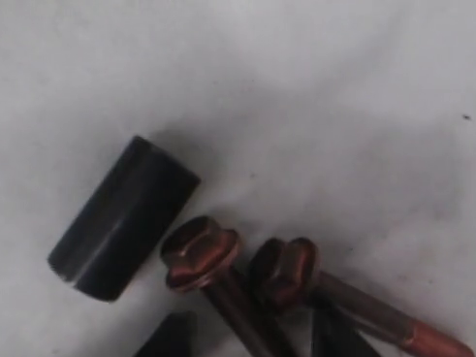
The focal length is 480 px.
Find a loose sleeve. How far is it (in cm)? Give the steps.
Position in the image: (122, 231)
Edge pixels: (76, 287), (170, 156)
Apparent span = √((170 - 76)² + (287 - 156)²) = 161 px
Physical span ≈ 3.3 cm
Depth = focal length × physical span / apparent span = 480 × 3.3 / 161 = 9.8 cm
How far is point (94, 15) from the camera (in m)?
0.105
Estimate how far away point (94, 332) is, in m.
0.119
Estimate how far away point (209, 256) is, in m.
0.107
